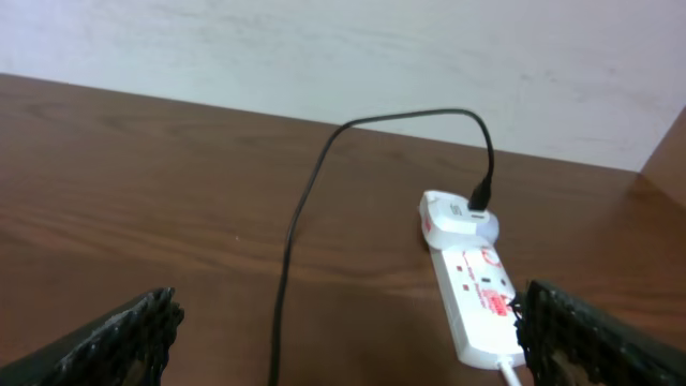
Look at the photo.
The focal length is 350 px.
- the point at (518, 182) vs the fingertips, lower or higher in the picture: Higher
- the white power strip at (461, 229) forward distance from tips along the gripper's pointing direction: 21.2 cm
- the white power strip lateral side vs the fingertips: Right
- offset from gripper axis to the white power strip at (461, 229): Right: 11.3 cm, down: 9.8 cm
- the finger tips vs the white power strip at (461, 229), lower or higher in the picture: Lower
